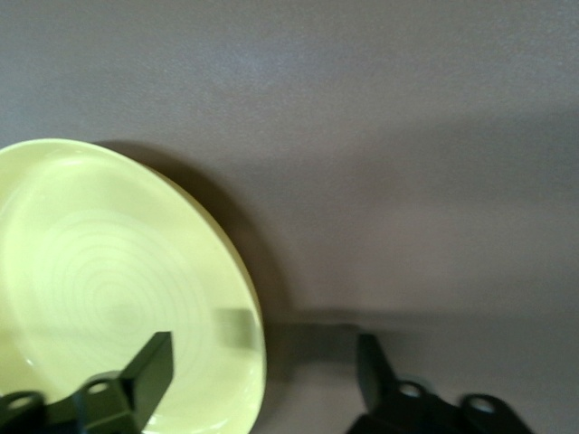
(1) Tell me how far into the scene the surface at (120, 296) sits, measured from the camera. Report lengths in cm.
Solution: 18.2 cm
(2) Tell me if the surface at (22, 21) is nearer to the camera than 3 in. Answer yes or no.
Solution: no
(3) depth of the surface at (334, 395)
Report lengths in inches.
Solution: 6.7 in
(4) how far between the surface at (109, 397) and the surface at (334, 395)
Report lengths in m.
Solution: 0.105 m
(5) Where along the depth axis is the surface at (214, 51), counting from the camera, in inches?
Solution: 5.6 in
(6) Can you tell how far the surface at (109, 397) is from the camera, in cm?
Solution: 10.4 cm
